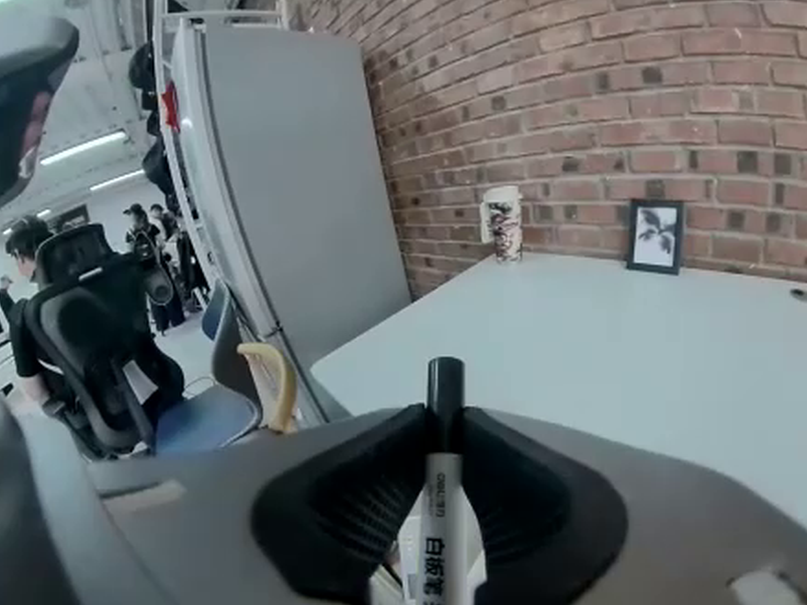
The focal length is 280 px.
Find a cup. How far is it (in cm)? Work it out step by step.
Pixel: (500, 203)
Edges: (500, 186), (500, 262)
Size in pixels = 262 - 186 = 76 px
True size: about 17.7 cm
Depth = focal length * true size / size in pixels = 280 * 17.7 / 76 = 65.2 cm
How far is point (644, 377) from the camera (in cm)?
27.7
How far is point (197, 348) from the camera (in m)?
2.084
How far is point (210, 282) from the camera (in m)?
0.881
